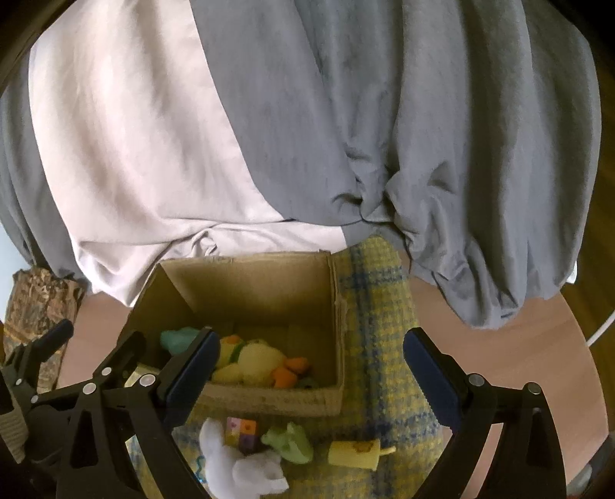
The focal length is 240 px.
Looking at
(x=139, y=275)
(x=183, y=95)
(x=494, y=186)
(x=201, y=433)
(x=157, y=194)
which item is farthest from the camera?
(x=139, y=275)

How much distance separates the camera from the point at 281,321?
0.344 m

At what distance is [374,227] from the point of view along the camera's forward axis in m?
0.501

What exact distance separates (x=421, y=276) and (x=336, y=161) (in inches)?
10.21

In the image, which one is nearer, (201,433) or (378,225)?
(201,433)

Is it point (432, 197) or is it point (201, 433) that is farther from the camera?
point (432, 197)

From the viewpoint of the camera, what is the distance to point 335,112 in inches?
10.71

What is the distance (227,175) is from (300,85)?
8.88 inches

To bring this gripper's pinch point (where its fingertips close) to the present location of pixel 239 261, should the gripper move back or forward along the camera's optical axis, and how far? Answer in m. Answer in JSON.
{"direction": "forward", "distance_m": 0.137}

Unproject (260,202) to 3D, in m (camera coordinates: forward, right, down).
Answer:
(0.455, -0.103, -0.123)

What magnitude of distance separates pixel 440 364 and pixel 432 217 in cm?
36.5

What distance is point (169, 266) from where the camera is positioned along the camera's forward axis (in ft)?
0.904

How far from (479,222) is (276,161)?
1.208ft

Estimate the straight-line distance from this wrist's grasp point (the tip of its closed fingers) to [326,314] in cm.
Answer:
20.1

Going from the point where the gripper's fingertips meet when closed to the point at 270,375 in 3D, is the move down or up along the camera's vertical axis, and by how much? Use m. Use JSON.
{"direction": "down", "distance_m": 0.093}

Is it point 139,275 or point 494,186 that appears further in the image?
point 139,275

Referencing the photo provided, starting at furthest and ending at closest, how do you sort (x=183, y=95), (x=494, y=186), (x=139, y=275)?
(x=139, y=275) → (x=183, y=95) → (x=494, y=186)

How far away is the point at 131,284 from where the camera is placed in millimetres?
387

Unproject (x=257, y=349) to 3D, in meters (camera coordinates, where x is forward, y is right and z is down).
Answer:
(0.273, -0.066, 0.104)

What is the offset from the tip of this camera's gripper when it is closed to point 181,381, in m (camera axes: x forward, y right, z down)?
(-0.062, -0.047, 0.005)

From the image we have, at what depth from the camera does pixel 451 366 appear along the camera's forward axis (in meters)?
0.071

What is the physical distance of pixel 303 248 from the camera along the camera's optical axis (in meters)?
0.465

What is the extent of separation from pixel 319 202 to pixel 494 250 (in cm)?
30.6

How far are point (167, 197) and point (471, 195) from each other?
1.791 ft

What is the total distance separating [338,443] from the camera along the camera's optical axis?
0.213 metres

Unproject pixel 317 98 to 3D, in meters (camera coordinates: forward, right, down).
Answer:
(0.243, 0.008, -0.206)

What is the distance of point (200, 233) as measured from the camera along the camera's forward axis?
454 mm
